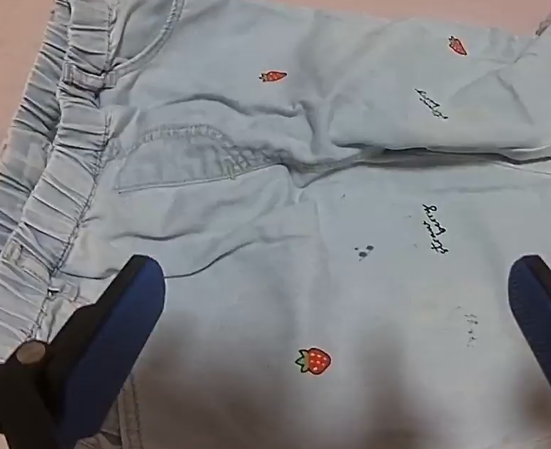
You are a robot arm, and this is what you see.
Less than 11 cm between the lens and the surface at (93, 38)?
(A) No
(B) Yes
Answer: (A) No
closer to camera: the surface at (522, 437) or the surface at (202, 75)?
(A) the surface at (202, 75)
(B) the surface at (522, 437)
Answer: (B) the surface at (522, 437)
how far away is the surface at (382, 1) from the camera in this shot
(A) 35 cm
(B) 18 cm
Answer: (A) 35 cm
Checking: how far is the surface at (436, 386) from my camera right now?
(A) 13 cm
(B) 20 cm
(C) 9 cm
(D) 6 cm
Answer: (B) 20 cm
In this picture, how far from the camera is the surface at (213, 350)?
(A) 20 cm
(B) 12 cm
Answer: (A) 20 cm
